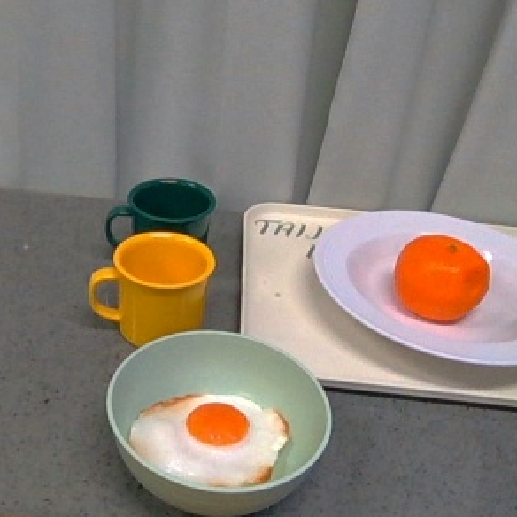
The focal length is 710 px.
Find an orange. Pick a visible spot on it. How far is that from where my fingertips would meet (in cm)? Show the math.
Where the fingertips would meet: pixel (235, 416), depth ≈ 10.2 cm
Orange: pixel (441, 277), depth ≈ 56.3 cm
Forward = object depth - fingertip depth = 56.3 - 10.2 = 46.1 cm
Right of the fingertips ≈ 21.2 cm
Down from the fingertips ≈ -2.7 cm
Distance = sqrt(forward^2 + right^2 + down^2) = sqrt(46.1^2 + 21.2^2 + (-2.7)^2) = 50.8 cm
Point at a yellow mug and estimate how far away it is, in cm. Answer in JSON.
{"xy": [151, 291], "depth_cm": 51.6}
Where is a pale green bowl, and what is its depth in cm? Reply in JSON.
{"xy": [193, 362], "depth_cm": 48.3}
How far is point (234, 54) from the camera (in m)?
0.661
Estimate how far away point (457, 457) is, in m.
0.478
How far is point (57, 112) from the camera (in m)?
0.717
